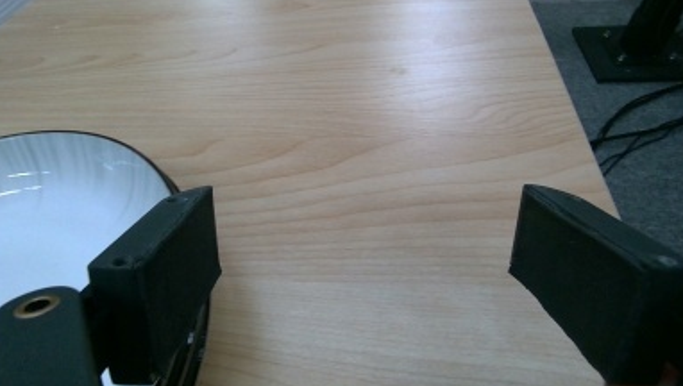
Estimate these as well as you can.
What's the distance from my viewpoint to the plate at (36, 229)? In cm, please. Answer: 17.2 cm
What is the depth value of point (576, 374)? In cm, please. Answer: 13.5 cm
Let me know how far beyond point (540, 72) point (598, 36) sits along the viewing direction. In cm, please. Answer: 102.1 cm
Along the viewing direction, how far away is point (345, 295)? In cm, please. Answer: 16.1 cm
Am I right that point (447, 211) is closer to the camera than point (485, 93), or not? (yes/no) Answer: yes
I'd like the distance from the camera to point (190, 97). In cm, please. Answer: 25.5 cm
